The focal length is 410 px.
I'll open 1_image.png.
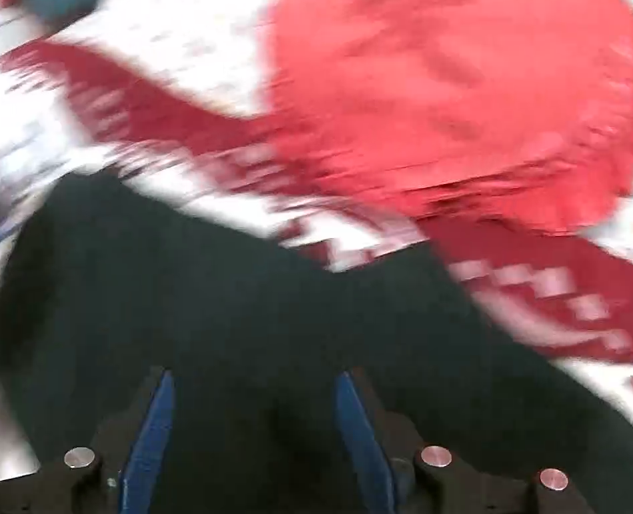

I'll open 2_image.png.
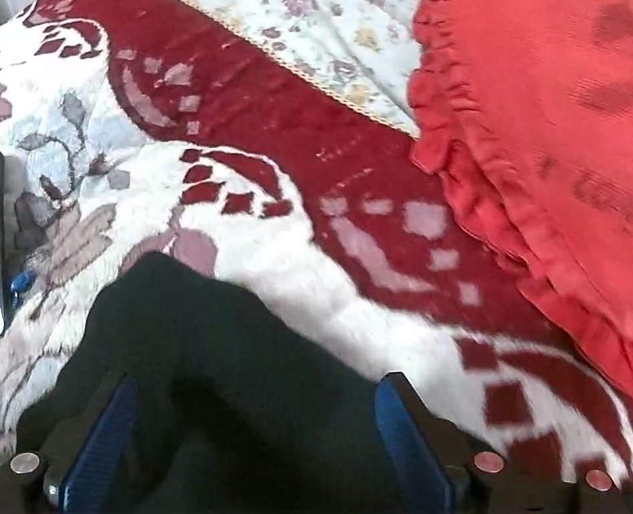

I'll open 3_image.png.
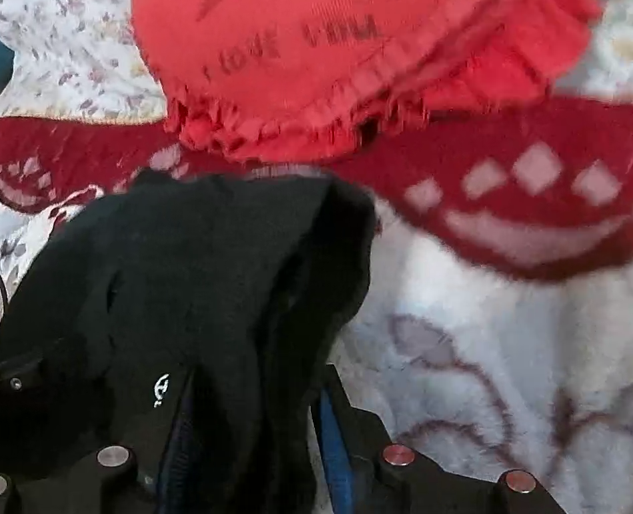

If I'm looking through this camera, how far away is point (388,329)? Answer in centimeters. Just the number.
15.8
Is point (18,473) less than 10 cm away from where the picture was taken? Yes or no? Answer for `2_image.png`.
Yes
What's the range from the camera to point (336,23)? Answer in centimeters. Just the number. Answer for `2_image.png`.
36.7
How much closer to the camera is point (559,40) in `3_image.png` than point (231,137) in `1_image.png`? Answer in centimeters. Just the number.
21.1
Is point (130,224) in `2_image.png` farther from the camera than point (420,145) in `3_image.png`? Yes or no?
Yes
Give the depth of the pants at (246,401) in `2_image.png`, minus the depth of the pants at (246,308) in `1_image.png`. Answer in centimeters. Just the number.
-6.8
